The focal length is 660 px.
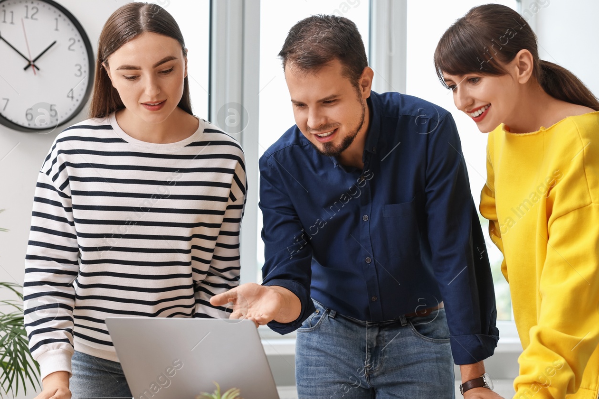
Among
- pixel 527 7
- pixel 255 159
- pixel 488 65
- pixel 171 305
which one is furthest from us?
pixel 527 7

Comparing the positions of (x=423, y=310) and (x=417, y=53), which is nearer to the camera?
(x=423, y=310)

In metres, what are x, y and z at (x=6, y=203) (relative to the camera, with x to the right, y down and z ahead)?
(-1.02, 0.01, 2.33)

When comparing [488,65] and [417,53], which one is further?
[417,53]

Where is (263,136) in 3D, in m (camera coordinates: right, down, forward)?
(-0.16, -0.29, 2.98)

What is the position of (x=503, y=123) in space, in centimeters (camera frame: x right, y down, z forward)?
(43, -16, 137)

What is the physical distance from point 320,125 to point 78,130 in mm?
583

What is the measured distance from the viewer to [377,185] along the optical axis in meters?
1.61

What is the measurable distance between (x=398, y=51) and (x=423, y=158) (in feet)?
5.95

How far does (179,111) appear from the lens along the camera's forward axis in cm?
164

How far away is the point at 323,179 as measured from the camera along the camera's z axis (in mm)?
1646

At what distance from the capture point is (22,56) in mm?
2365

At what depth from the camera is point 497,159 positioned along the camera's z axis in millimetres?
1457

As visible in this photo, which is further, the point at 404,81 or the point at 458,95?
the point at 404,81

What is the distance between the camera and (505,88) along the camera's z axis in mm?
1296

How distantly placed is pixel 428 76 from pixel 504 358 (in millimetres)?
1484

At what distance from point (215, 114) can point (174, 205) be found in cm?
138

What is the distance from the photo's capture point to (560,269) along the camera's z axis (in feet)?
3.60

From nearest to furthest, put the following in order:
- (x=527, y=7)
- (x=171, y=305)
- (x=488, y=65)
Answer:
(x=488, y=65), (x=171, y=305), (x=527, y=7)

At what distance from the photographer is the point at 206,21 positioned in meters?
2.90

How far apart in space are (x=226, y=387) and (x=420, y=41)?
2.64 meters

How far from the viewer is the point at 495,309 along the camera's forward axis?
1.56 metres

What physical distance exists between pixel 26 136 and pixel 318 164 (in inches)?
48.9
